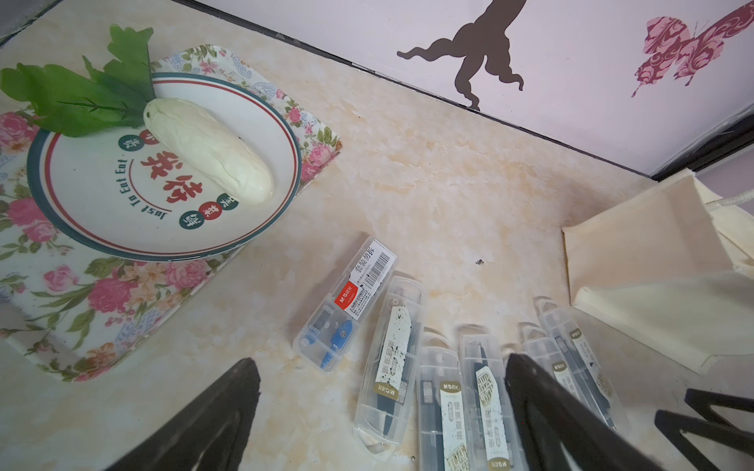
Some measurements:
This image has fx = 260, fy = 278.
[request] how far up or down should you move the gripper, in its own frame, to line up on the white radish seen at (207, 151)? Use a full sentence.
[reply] In the tool frame, the up-or-down offset from the tool line to the white radish seen at (207, 151) is 4.1 cm up.
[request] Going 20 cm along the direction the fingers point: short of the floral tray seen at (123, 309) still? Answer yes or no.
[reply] No
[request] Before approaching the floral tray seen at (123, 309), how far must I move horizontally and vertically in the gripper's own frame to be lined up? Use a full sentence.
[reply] Move the gripper 19.1 cm to the left and 5.2 cm down.
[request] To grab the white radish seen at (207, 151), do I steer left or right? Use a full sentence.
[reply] Measured against the claw, the white radish seen at (207, 151) lies left.
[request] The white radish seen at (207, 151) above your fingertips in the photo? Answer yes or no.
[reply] Yes.
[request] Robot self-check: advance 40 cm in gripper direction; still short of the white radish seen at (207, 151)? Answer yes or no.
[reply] No
